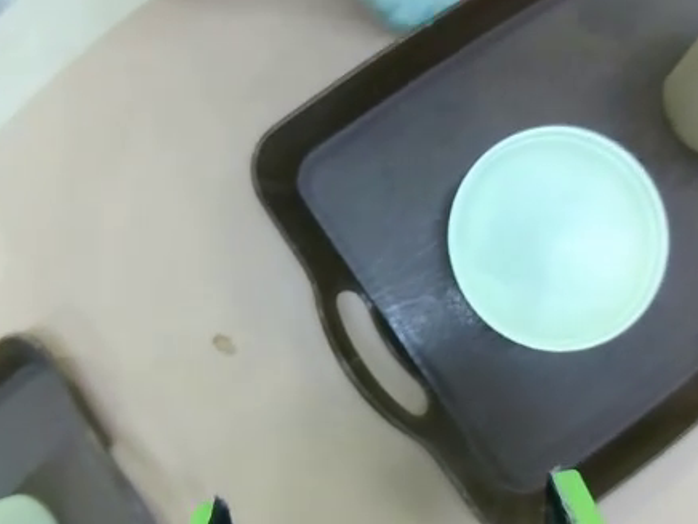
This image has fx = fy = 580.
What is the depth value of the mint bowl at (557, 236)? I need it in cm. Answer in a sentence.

The distance from the camera to the mint bowl at (557, 236) is 33.5 cm.

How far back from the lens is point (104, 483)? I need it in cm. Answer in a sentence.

Measured from the camera, point (104, 483) is 33.1 cm away.

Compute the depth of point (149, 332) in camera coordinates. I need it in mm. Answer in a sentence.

Point (149, 332) lies at roughly 337 mm from the camera.

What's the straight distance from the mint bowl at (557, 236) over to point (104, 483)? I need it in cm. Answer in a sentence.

From the mint bowl at (557, 236) to point (104, 483) it is 32.3 cm.

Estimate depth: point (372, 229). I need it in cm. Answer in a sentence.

The z-distance from the camera to point (372, 229) is 33.8 cm.

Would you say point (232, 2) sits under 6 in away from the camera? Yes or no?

No

